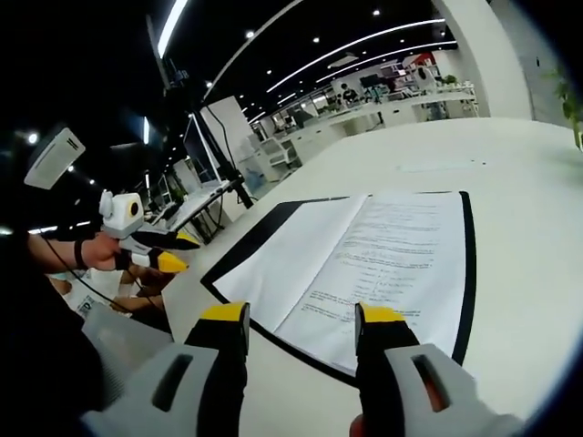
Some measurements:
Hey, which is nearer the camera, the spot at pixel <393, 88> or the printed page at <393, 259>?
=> printed page at <393, 259>
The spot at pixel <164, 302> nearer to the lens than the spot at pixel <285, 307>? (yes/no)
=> no
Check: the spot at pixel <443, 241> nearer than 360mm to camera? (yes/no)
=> yes
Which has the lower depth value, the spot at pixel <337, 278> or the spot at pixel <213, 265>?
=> spot at pixel <337, 278>
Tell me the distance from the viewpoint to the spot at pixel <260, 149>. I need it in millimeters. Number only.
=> 3431
